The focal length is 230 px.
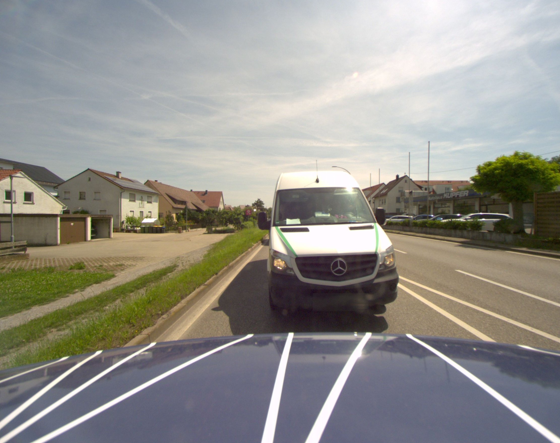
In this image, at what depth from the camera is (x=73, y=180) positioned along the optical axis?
3513cm

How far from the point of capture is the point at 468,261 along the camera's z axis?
300 inches

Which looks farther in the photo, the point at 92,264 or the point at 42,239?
the point at 42,239

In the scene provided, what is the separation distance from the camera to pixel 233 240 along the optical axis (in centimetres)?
1862

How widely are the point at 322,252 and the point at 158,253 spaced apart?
46.1 feet

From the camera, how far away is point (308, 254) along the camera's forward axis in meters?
3.13

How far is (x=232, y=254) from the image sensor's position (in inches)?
363

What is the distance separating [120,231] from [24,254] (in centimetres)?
2522

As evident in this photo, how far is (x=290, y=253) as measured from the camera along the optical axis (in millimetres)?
3213

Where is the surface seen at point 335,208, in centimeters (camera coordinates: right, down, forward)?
(122, -27, 491)

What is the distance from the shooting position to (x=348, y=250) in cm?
317

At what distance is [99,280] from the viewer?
7.99 metres

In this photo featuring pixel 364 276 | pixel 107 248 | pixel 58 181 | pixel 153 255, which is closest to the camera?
pixel 364 276

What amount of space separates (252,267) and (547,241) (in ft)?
36.9

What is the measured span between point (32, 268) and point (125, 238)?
1830 centimetres

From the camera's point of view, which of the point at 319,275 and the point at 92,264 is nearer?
the point at 319,275

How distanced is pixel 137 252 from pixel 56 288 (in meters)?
8.54

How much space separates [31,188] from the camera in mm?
23154

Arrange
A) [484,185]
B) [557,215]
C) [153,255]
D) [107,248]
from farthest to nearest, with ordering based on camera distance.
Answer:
[107,248]
[153,255]
[484,185]
[557,215]

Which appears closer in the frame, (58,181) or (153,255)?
(153,255)

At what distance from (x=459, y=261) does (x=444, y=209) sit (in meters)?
37.6

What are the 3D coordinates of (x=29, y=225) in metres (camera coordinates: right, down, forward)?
(-19.83, 0.33, 19.41)

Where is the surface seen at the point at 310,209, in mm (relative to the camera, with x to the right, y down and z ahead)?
(691, -259, 5072)
